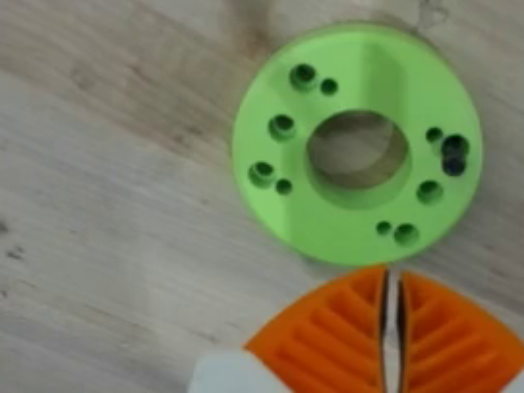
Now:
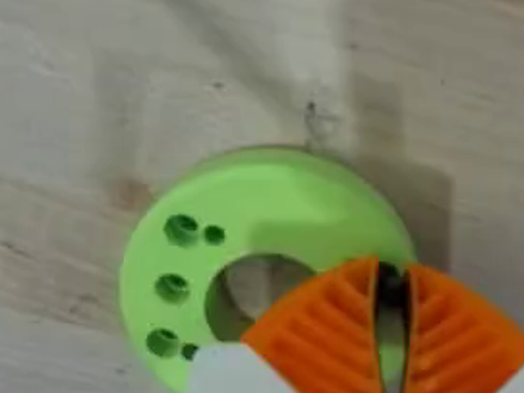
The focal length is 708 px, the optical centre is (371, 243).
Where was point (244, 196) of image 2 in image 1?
[366, 58]
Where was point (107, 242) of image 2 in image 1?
[224, 83]
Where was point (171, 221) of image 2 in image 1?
[297, 70]
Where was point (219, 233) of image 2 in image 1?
[333, 88]
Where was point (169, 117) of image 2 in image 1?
out of view
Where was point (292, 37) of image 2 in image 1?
out of view
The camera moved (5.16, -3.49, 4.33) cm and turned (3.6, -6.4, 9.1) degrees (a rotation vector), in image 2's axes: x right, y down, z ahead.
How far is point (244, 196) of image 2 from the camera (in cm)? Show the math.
Same point in image 1: (366, 58)
Lens distortion: small
With the camera's turn undone = (366, 58) rotated by (-3.6, 6.4, -9.1) degrees = (419, 101)
Parallax in x = 419 - 244 = 175 px
Pixels from centre = 419 - 371 = 48 px
Depth = (focal length * move right - pixels from centre * move ahead) / parallax = (708 * 5.16 - 48 * 4.33) / 175 = (3653.28 - 207.84) / 175 = 3445.44 / 175 = 19.7 cm
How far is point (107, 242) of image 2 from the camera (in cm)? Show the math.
Same point in image 1: (224, 83)
Lens distortion: small
With the camera's turn undone = (224, 83) rotated by (-3.6, 6.4, -9.1) degrees = (287, 150)
Parallax in x = 287 - 107 = 180 px
Pixels from centre = 287 - 371 = -84 px
Depth = (focal length * move right - pixels from centre * move ahead) / parallax = (708 * 5.16 - (-84) * 4.33) / 180 = (3653.28 - (-363.72)) / 180 = 4017 / 180 = 22.3 cm
